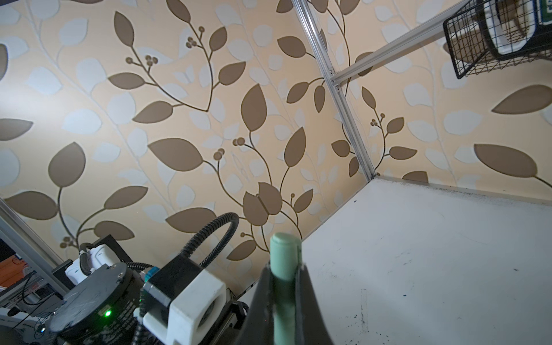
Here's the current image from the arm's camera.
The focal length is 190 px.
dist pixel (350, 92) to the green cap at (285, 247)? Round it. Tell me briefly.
Somewhere around 77 centimetres.
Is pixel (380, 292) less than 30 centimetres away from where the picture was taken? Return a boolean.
false
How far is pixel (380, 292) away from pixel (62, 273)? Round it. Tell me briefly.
Around 62 centimetres.
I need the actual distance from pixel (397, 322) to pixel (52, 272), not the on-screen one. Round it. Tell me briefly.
Somewhere around 63 centimetres.
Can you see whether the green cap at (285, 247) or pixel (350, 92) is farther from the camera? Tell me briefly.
The farther one is pixel (350, 92).
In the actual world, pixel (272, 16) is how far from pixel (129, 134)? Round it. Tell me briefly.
Close to 60 centimetres.
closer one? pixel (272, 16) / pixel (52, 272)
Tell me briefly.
That's pixel (52, 272).
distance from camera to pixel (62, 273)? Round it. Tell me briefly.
Looks like 35 centimetres.
